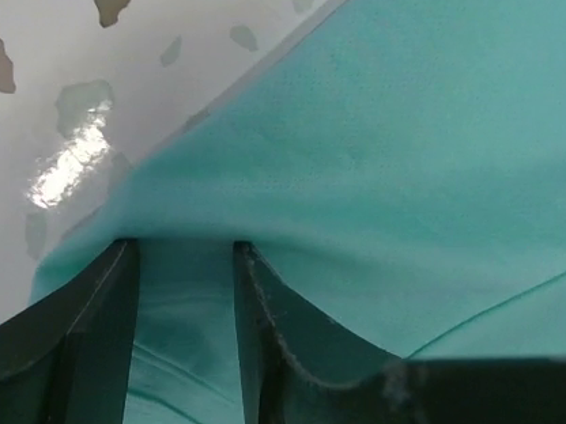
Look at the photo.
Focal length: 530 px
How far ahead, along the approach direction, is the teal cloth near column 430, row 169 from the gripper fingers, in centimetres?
The teal cloth near column 430, row 169 is 1.4 cm ahead.

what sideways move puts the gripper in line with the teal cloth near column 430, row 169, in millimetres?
68 mm right to line up with the teal cloth near column 430, row 169.

